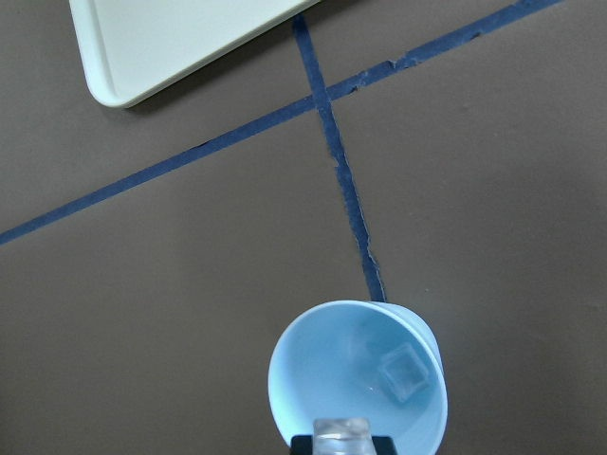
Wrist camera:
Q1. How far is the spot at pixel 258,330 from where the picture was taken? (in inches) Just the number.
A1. 12

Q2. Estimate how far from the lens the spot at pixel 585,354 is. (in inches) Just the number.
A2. 9

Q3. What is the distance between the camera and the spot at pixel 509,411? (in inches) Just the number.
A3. 9

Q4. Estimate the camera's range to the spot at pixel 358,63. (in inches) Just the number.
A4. 11

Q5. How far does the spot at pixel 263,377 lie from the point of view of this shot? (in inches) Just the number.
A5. 11

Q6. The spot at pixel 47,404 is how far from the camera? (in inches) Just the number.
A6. 14

